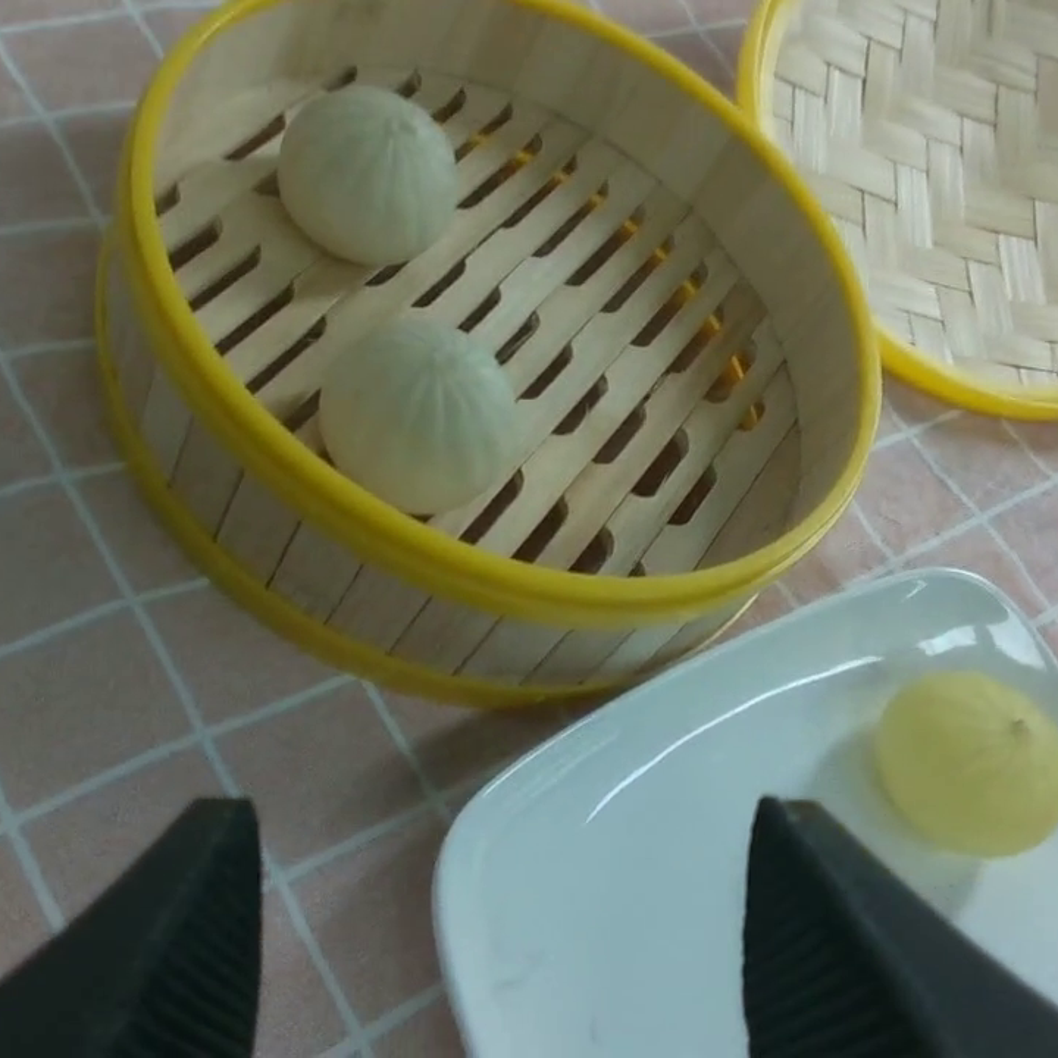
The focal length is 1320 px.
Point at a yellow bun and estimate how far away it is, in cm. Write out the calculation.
Position in the image: (973, 764)
Endpoints: (910, 827), (1034, 703)
Size in the image = √((1034 − 910)² + (827 − 703)²) = 175 px
Physical size ≈ 4.8 cm
Distance = focal length × physical size / size in the image = 1320 × 4.8 / 175 = 36.2 cm
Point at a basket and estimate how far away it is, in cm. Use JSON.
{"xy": [416, 559], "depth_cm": 29.8}
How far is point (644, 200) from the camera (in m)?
0.433
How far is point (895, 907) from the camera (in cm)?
9.4
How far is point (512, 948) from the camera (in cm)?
30.9
